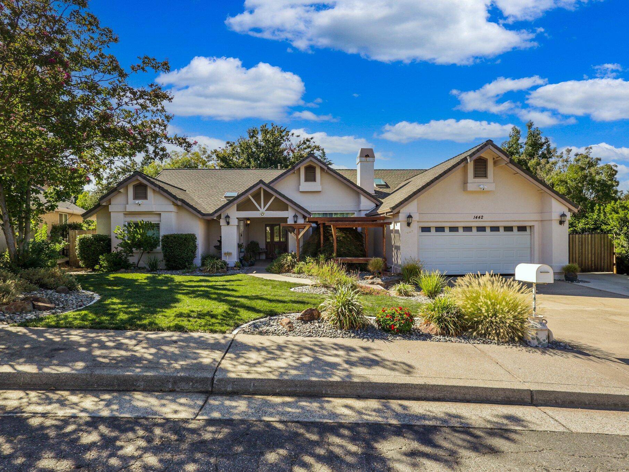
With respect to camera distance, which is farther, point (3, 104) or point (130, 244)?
point (130, 244)

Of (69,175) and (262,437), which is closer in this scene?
(262,437)

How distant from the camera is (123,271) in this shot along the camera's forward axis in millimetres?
16005

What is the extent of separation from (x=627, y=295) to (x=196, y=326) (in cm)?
1258

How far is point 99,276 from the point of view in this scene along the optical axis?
44.5 ft

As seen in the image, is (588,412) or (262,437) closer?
(262,437)

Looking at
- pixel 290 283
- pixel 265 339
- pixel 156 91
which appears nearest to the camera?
pixel 265 339

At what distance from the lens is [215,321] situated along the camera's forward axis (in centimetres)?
704

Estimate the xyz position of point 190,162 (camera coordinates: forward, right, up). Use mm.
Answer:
(39146, -13563, 8059)

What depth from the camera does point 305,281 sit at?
41.9 feet

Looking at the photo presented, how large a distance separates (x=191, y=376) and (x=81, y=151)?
7.98 metres

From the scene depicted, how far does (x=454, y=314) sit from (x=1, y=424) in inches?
257

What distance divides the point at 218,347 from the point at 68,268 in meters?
15.5

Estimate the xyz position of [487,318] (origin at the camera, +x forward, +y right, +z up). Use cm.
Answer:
(641, 313, -149)

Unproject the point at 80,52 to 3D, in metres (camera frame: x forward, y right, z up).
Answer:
(8.86, -5.79, 4.55)

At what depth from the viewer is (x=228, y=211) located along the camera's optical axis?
17135 millimetres

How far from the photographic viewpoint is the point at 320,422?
150 inches

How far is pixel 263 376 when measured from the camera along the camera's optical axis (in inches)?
180

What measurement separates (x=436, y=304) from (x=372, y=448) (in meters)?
4.00

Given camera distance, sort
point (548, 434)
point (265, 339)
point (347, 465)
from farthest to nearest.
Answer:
point (265, 339), point (548, 434), point (347, 465)

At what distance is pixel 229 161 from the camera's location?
38369mm

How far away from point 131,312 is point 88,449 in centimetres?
469

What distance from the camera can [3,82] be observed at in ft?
25.7
